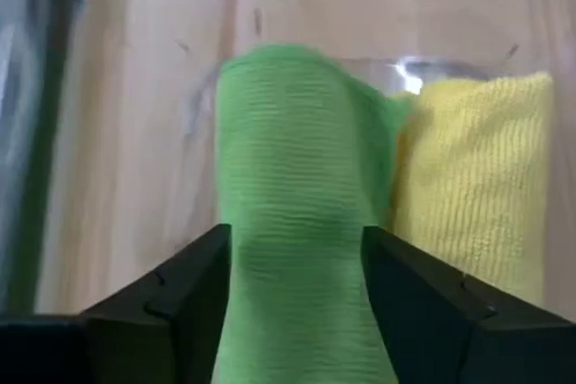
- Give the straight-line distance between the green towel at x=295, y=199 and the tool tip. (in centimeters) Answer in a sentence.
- The gap between the jaw tips and the green towel at x=295, y=199 is about 1.4 cm.
